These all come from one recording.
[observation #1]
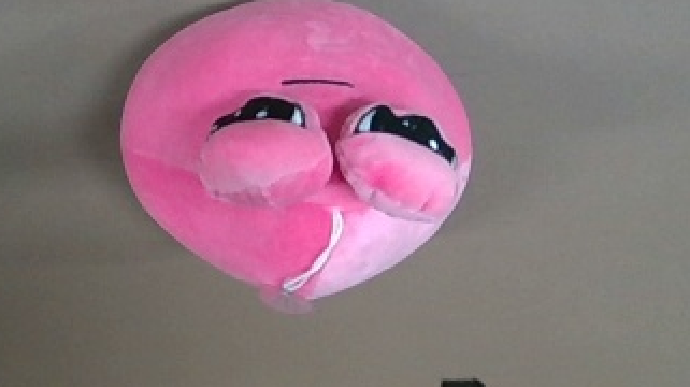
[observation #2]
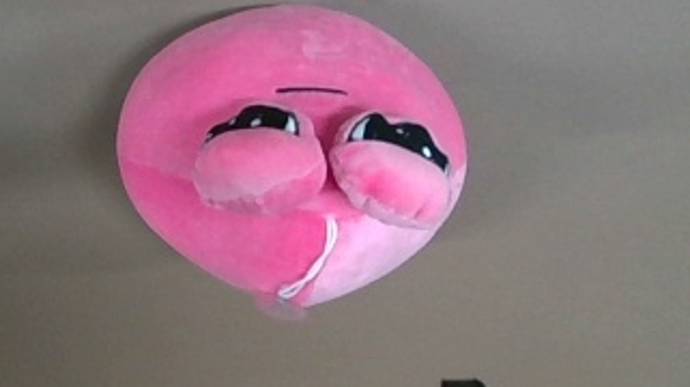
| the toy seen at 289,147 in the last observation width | 158 mm |
